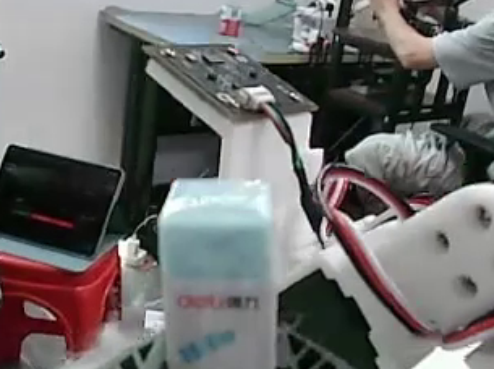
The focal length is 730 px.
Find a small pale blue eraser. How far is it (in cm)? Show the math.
Location: (221, 352)
Edge pixels: (169, 366), (274, 366)
Size in the image = 274 - 169 = 105 px
Actual size ≈ 1.7 cm
Depth = focal length × actual size / size in the image = 730 × 1.7 / 105 = 11.8 cm
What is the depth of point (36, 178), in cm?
134.3
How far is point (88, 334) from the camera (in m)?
1.318
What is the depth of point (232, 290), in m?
0.115
